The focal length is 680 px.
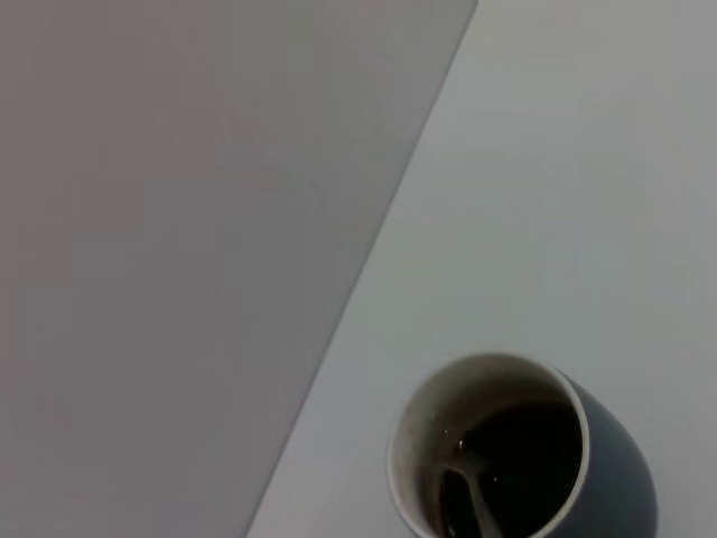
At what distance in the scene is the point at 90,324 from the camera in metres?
0.315

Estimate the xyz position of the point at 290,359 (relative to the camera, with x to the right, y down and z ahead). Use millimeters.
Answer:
(-38, 55, 429)

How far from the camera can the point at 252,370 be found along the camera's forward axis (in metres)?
0.403

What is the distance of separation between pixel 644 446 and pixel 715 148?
175 mm

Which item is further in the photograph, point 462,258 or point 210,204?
point 462,258

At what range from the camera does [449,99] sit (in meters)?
0.524

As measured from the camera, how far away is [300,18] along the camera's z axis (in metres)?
0.406

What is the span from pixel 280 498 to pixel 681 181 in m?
0.292

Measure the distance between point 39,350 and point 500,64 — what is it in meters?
0.380

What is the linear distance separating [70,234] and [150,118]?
0.068m

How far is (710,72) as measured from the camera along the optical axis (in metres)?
0.410

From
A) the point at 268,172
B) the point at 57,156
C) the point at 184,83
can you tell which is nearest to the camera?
the point at 57,156

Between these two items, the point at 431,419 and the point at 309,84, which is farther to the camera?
the point at 309,84

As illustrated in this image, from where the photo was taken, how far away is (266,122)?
1.283 ft

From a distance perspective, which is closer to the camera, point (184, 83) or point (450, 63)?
point (184, 83)

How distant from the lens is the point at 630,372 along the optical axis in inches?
13.29

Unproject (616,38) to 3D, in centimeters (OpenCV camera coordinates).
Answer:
(18.0, -15.8, 46.6)

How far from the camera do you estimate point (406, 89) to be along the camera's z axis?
1.659ft

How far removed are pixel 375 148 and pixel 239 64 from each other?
0.139m

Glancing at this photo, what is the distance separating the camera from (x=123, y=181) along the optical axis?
31.9 centimetres

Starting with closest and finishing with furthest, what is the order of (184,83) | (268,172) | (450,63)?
(184,83) < (268,172) < (450,63)

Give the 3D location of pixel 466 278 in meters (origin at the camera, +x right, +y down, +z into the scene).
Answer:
(0.072, 0.004, 0.423)

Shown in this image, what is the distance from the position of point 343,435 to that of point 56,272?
7.56 inches
